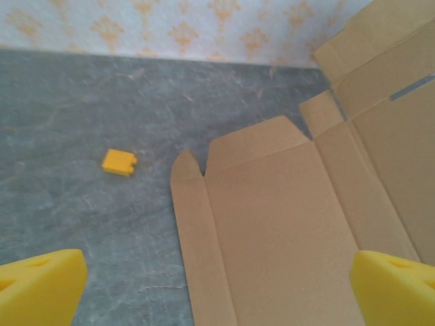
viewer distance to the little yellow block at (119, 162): 395 mm
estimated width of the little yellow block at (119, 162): 45 mm
